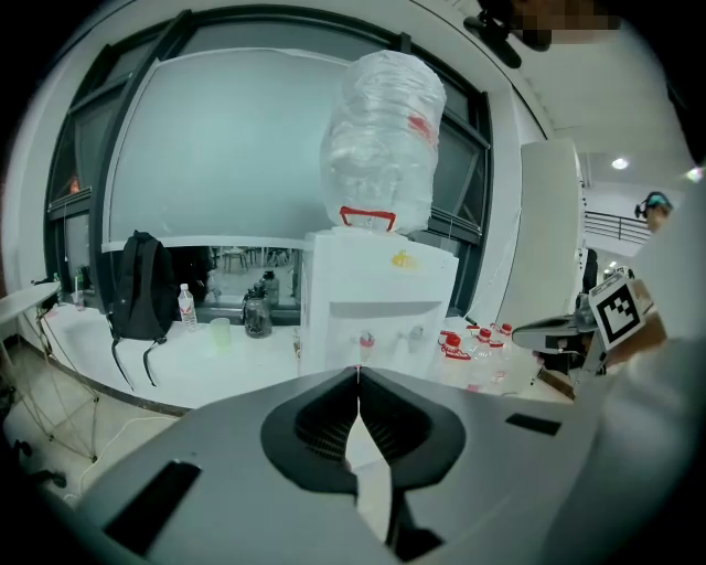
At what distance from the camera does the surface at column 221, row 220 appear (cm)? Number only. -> 64.5
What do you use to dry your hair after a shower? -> A towel or hair dryer
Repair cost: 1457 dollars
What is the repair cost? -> 1457 dollars
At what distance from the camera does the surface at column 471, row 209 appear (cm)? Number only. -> 117.5
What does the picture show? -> A fisheye view past a gripper's jaws shows a white water dispenser with a large plastic-wrapped bottle on top, standing by a window.
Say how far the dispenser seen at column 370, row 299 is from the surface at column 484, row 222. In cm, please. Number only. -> 141.6
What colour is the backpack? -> Black
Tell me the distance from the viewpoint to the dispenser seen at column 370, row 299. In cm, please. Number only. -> 26.2
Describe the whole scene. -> A gripper with dark jaws faces a white water dispenser in an indoor room. A backpack, bottles and a cup sit on a white ledge to the left, in front of a large window with a pale blind. On the right are bottles with red caps, another device with a black-and-white square marker, and a person in the background.
